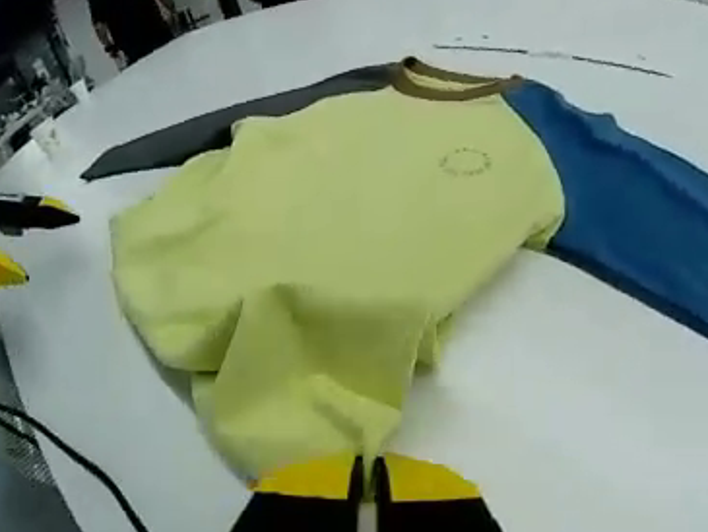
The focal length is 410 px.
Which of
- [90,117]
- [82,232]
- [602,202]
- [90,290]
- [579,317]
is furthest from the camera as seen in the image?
[90,117]

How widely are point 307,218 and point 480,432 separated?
16.0cm

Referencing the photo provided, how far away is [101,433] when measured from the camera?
0.180 metres

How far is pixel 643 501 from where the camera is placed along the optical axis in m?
0.099

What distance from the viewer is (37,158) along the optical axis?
75.3 centimetres

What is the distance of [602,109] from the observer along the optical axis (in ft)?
0.890

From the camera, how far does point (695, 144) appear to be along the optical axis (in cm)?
21.5

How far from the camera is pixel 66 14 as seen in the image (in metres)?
3.747

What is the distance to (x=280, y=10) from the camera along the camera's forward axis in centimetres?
108.7

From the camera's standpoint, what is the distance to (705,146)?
21.1 centimetres

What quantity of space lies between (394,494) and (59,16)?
6346 mm

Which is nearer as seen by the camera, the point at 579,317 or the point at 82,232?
the point at 579,317

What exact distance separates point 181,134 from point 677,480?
0.543 metres

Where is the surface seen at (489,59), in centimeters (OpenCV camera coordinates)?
(14.8, -22.6, 39.0)

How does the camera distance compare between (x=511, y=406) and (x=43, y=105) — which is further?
(x=43, y=105)

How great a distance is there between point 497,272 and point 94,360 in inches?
9.68

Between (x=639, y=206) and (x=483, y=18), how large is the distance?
0.476 meters

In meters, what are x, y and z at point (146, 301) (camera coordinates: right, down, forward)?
(-0.125, 0.022, 0.225)

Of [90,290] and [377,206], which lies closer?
[377,206]

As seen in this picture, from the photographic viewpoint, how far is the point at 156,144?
0.463 metres

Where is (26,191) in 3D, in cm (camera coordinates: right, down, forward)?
(-61.8, -13.7, 58.0)

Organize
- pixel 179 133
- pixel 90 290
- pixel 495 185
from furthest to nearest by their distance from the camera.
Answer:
pixel 179 133 > pixel 90 290 > pixel 495 185

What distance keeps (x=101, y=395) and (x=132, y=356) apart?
3.2 cm
